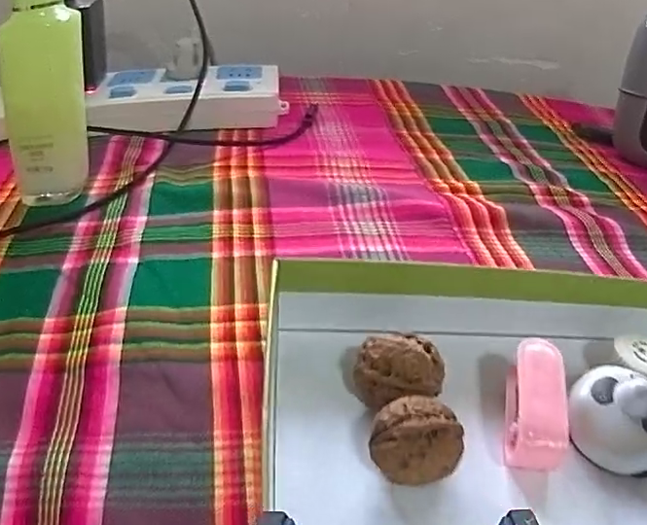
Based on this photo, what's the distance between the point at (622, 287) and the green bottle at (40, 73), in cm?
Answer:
My estimate is 30.3 cm.
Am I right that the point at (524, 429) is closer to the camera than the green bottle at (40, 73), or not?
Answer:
yes
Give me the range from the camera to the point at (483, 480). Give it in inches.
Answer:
7.3 in from the camera.
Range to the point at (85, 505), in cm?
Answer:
It's about 17.0 cm away.
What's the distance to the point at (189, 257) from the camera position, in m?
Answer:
0.281 m or so.
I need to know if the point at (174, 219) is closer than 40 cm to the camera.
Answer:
yes
